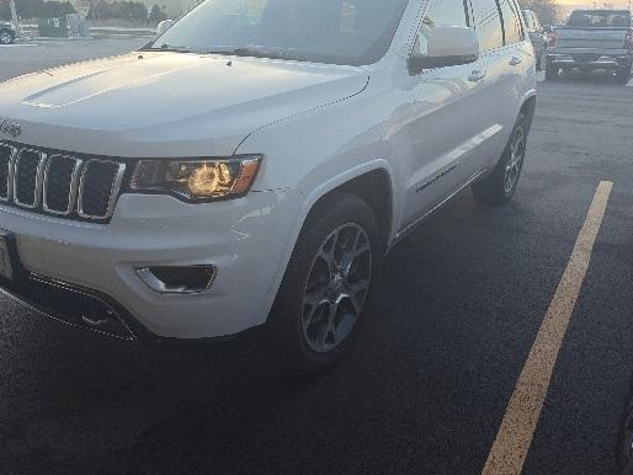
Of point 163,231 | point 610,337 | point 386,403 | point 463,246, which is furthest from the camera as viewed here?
point 463,246

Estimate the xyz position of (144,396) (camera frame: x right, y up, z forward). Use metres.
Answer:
(-0.80, -0.74, 2.83)

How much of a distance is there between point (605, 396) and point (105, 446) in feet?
7.44

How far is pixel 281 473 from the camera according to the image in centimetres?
241

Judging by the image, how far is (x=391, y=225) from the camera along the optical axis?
10.6 feet

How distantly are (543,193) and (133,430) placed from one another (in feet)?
16.4

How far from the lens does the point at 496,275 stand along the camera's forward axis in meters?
4.27

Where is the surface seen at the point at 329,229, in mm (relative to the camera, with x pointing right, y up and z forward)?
(56, 35, 2679)

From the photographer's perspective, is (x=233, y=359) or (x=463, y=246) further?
(x=463, y=246)

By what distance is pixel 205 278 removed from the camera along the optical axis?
2.25 metres

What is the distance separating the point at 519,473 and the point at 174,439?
140cm

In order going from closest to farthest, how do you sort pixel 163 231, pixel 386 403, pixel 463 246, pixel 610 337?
pixel 163 231
pixel 386 403
pixel 610 337
pixel 463 246

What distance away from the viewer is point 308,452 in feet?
8.28

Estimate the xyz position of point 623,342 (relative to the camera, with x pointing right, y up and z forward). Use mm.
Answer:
(1682, -577, 3425)

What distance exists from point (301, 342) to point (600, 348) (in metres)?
1.72

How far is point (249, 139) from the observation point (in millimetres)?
2274

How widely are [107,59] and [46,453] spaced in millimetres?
2253

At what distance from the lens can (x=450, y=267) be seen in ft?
14.3

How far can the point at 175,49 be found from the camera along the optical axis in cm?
374

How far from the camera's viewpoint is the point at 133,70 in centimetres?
307

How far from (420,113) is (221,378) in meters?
1.73

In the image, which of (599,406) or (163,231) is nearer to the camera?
(163,231)
